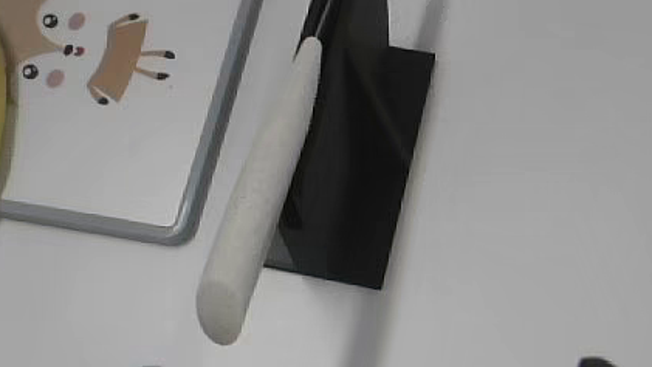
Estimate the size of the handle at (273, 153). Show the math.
True size ≈ 13.2 cm
Opposite edges: (209, 337), (314, 37)
Size in pixels = √((314 - 209)² + (337 - 37)²) = 318 px
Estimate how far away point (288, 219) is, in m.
0.35
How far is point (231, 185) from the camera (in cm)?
44.9
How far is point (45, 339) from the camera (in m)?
0.42
